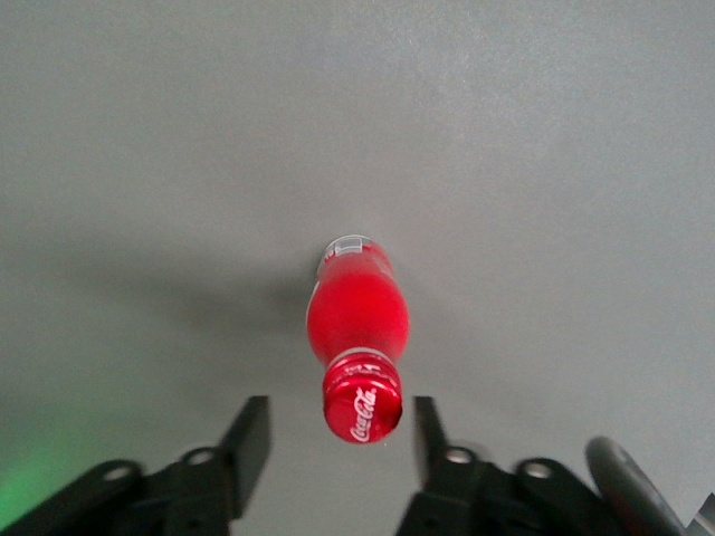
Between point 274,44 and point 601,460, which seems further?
point 274,44

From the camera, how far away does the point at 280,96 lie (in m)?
0.286

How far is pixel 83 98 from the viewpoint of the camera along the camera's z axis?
0.917 ft

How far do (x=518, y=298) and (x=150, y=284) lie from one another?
0.278m

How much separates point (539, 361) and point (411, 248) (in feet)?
0.473

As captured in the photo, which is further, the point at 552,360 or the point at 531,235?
the point at 552,360

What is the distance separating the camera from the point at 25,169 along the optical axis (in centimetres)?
28.9

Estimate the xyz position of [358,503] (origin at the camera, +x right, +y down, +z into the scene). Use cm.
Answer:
(-0.4, 20.6, 37.5)

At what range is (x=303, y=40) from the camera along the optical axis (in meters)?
0.278

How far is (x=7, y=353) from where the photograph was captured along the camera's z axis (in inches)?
12.65

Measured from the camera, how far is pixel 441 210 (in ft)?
1.023

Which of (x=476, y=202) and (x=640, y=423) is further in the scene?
(x=640, y=423)

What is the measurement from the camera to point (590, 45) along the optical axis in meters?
0.288

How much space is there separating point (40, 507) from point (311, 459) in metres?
0.291

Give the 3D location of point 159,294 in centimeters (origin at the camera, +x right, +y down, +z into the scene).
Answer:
(-15.0, 1.9, 31.7)

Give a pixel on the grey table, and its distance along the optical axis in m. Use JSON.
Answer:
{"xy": [536, 144], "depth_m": 0.304}

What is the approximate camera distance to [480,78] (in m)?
0.290

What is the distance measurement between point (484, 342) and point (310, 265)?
0.493ft

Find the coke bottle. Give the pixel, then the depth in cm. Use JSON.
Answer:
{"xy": [360, 346], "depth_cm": 16.8}
